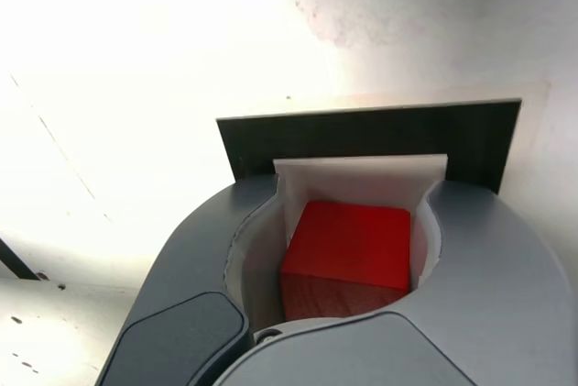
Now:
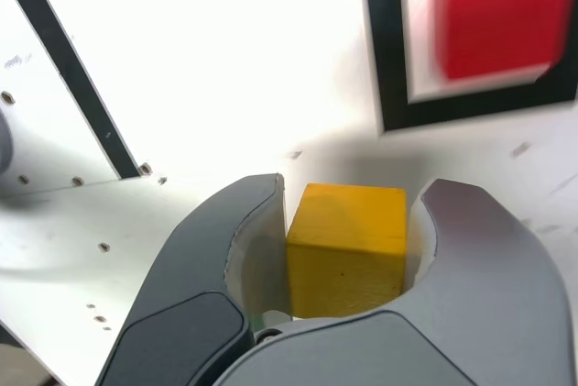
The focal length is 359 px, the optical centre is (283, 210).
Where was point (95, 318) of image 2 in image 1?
[22, 363]
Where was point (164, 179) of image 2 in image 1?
[63, 286]
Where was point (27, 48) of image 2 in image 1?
out of view
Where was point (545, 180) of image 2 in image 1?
hidden
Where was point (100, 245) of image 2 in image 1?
[12, 318]
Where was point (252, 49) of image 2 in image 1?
[128, 211]
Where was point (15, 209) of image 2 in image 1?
out of view
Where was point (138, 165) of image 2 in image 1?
[35, 272]
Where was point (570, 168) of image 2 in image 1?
hidden
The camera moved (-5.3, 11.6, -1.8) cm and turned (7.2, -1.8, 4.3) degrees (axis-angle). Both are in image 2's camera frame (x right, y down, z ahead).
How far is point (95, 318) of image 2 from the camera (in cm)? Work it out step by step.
Same point in image 1: (22, 363)
Lens distortion: small
With the camera's turn undone = (22, 363) rotated by (-7.2, 1.8, -4.3) degrees = (36, 436)
Disparity in y = 436 - 318 = 118 px
Pixels from centre = 436 - 210 = 226 px
Depth = (focal length × move down - pixels from centre × move ahead) / disparity = (359 × 11.6 - 226 × (-1.8)) / 118 = (4164.4 - (-406.8)) / 118 = 4571.2 / 118 = 38.7 cm
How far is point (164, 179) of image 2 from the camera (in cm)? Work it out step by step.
Same point in image 1: (63, 286)
Lens distortion: small
With the camera's turn undone = (63, 286) rotated by (-7.2, 1.8, -4.3) degrees = (78, 349)
Disparity in y = 349 - 179 = 170 px
Pixels from centre = 349 - 210 = 139 px
Depth = (focal length × move down - pixels from centre × move ahead) / disparity = (359 × 11.6 - 139 × (-1.8)) / 170 = (4164.4 - (-250.2)) / 170 = 4414.6 / 170 = 26.0 cm
